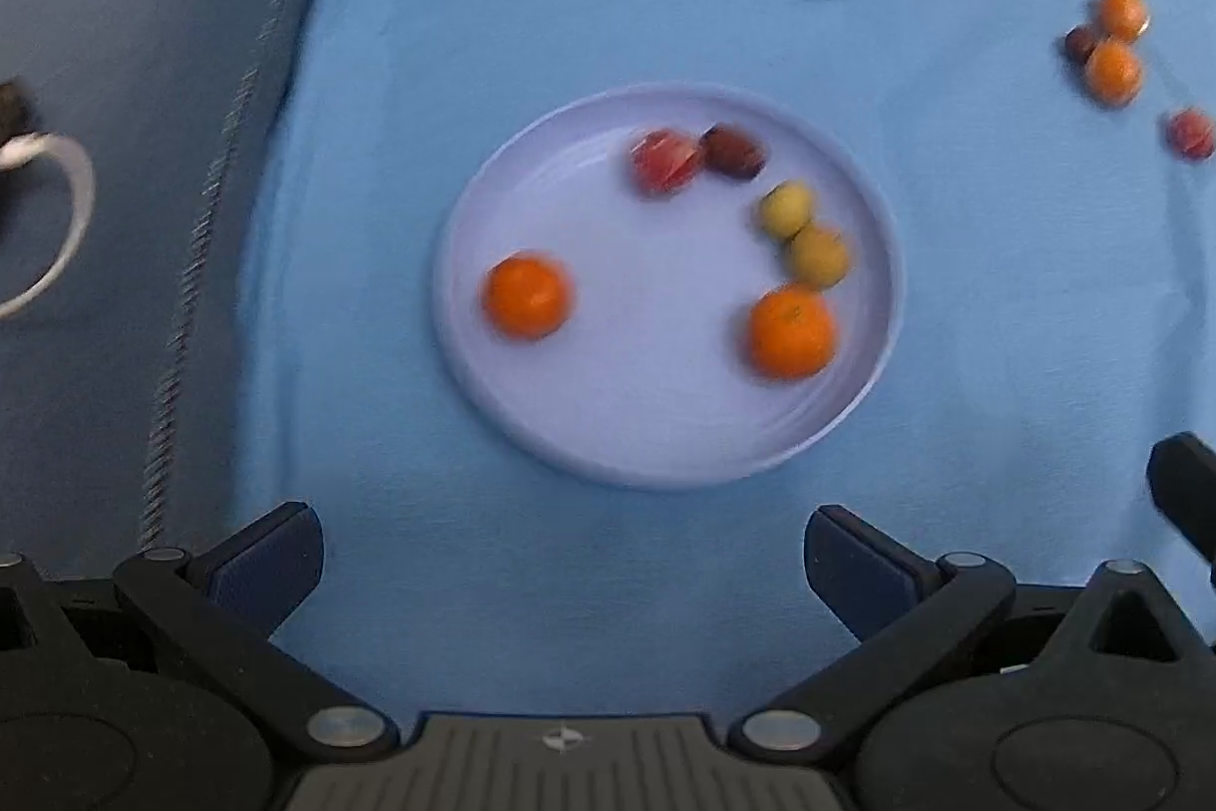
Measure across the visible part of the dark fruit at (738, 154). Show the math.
Real span: about 3.3 cm
Endpoints: (699, 140), (765, 164)
Span in the image = sqrt((765 - 699)^2 + (164 - 140)^2) = 70 px
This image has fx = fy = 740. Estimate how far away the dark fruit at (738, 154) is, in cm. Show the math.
Distance from the camera = focal length * real span / span in the image = 740 * 3.3 / 70 = 34.9 cm
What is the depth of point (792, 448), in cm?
26.9
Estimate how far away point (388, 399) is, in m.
0.320
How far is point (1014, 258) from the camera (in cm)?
31.6
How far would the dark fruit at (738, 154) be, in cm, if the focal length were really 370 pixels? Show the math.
Distance from the camera = focal length * real span / span in the image = 370 * 3.3 / 70 = 17.4 cm
